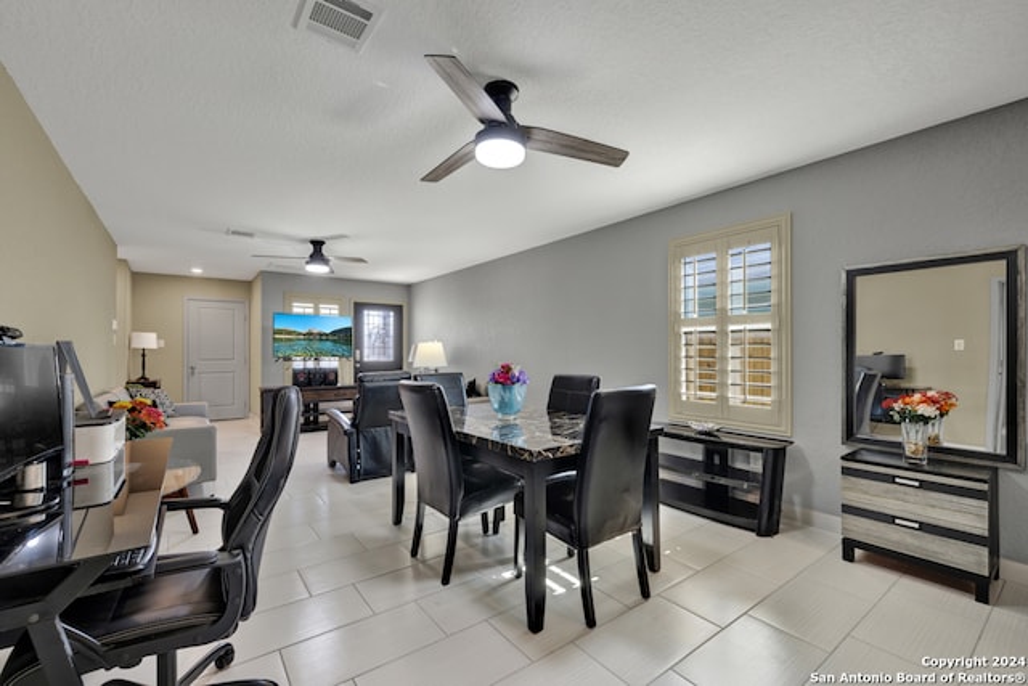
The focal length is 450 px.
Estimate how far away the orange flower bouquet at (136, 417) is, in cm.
268.0
